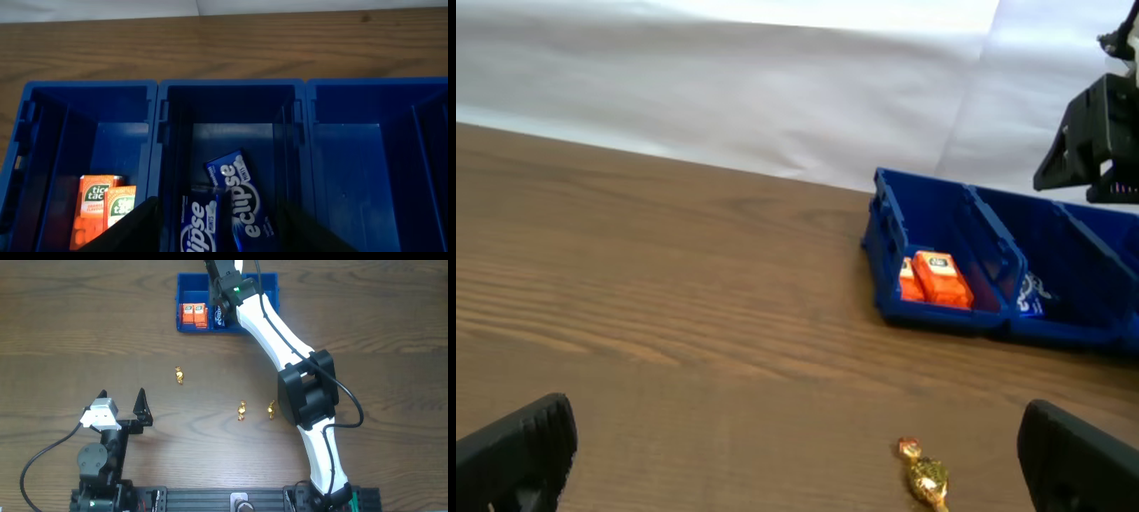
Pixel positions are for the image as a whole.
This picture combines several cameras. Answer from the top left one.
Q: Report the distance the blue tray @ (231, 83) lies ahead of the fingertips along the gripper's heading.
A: about 3.3 in
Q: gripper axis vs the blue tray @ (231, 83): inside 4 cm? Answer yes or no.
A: yes
